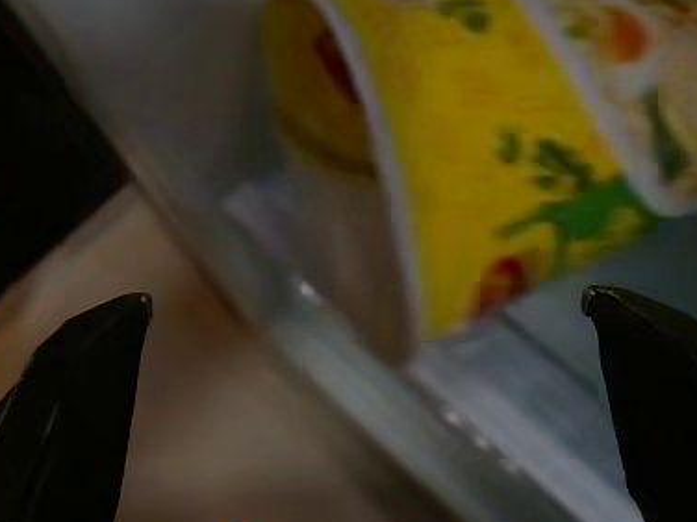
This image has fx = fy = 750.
Query: How far does the point at x=63, y=421 lie from the point of view of this shot? A rough figure will do.
Result: 8cm
Query: So how far away from us is the point at x=497, y=391 in this picture? A rough figure will do.
Result: 19cm
Query: Estimate the distance that separates the point at x=471, y=285 and the point at x=458, y=247. A rough figure will do.
Result: 1cm
Query: Depth to the point at x=458, y=247, please. A rough figure will do.
Result: 14cm
Query: At what distance from the camera does the point at x=108, y=421 appear? A rough figure will do.
Result: 9cm
Query: Need depth of the point at x=471, y=285 from the camera. A rough figure will do.
Result: 14cm
Query: Guess how far the point at x=469, y=145 is from the lens. A rough figure will do.
Result: 13cm
